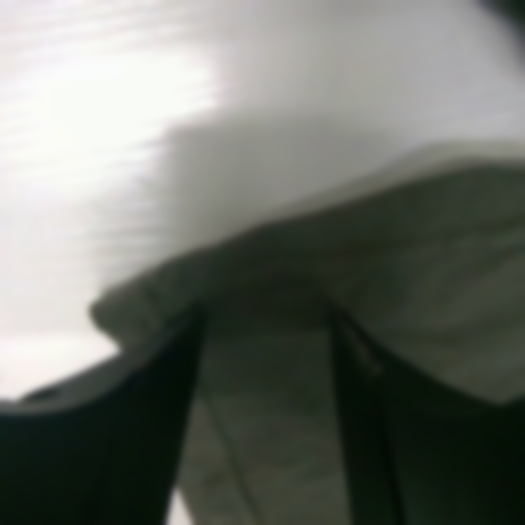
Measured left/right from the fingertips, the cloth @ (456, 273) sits 6 centimetres to the right.
